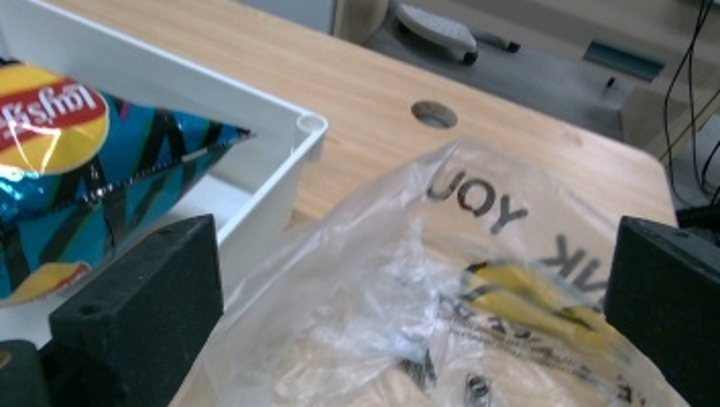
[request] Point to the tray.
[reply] column 279, row 135
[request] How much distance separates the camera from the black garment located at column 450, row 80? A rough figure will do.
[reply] black garment not visible
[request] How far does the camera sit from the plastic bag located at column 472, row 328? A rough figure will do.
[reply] roughly 28 centimeters
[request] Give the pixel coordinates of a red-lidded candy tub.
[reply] not found
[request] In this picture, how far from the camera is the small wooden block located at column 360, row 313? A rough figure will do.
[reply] not in this picture
